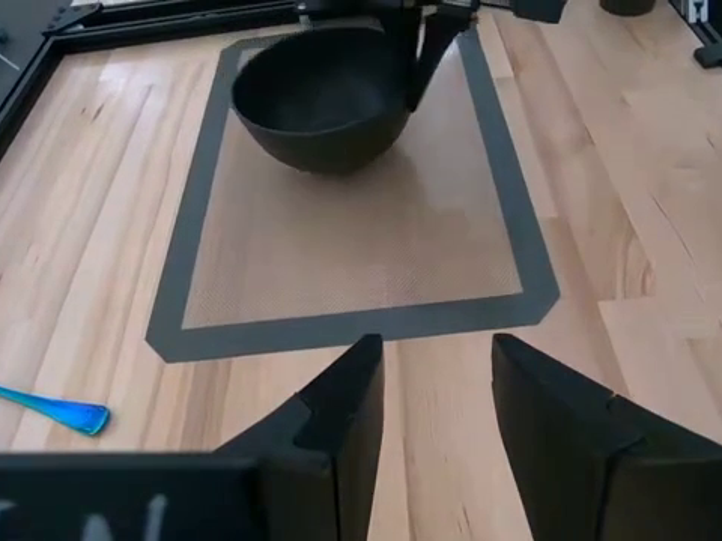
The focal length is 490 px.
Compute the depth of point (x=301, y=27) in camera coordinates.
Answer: 59.3 cm.
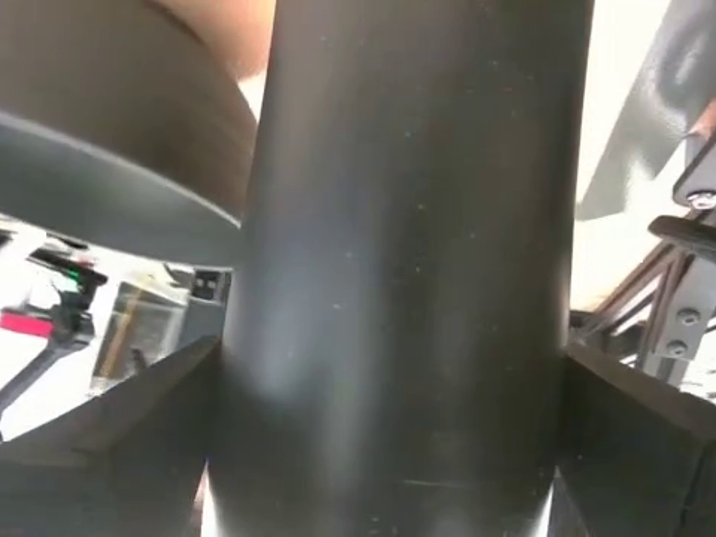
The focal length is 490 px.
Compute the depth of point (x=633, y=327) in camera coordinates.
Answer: 40.4 cm.
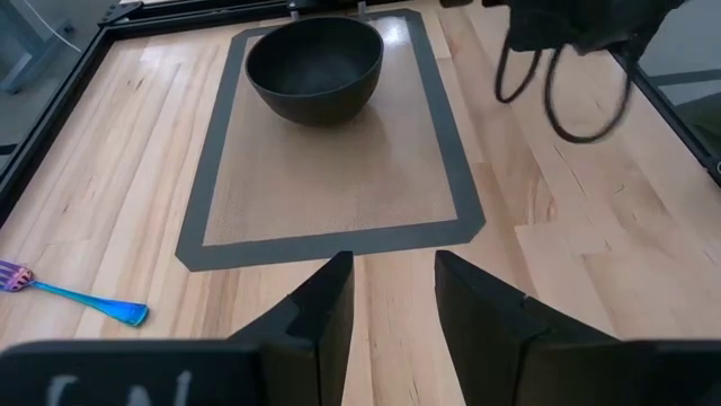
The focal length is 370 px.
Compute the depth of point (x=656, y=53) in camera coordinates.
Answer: 167.0 cm.
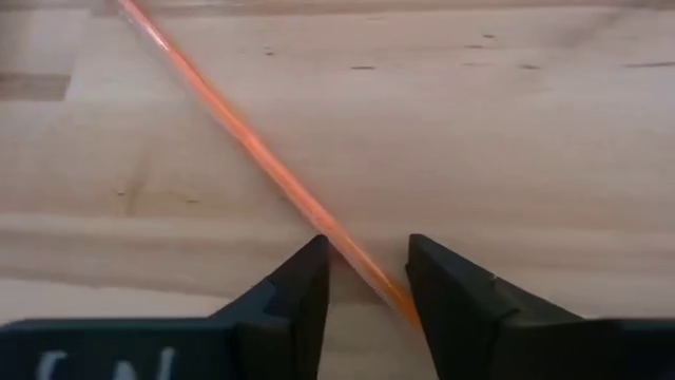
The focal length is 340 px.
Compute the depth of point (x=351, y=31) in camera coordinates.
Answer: 12.4 cm.
